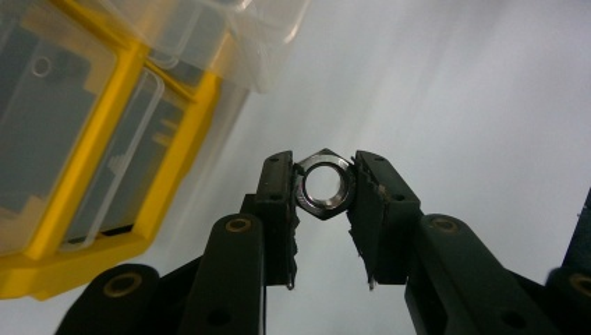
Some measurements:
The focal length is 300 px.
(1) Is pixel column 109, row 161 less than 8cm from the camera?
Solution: no
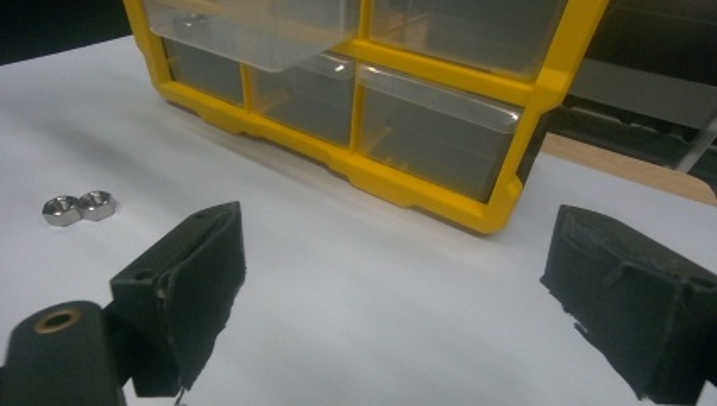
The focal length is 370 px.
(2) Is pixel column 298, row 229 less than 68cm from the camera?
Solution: yes
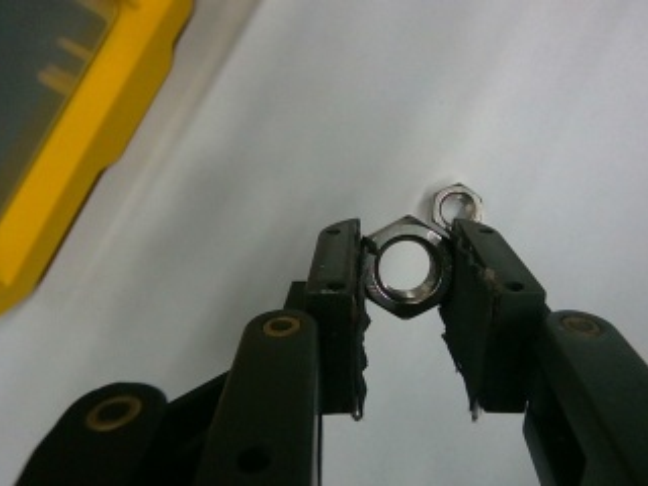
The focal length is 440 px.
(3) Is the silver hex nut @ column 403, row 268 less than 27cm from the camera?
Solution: yes
